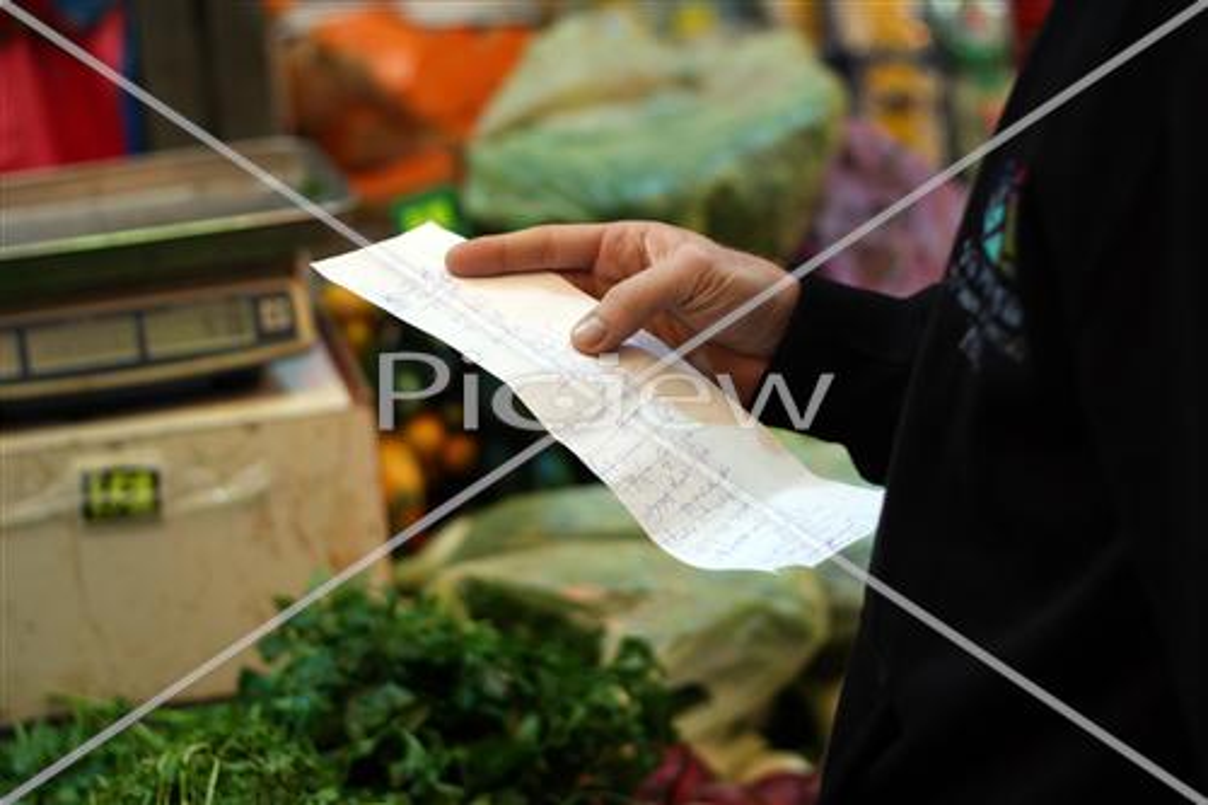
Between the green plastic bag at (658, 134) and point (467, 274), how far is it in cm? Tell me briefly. Around 140 cm.
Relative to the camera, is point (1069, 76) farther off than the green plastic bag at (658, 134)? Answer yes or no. no
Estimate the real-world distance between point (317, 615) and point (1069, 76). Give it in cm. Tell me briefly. It comes to 75 cm.
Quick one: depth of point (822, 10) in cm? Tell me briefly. Around 363 cm.
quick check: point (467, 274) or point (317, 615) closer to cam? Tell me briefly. Point (467, 274), I think.
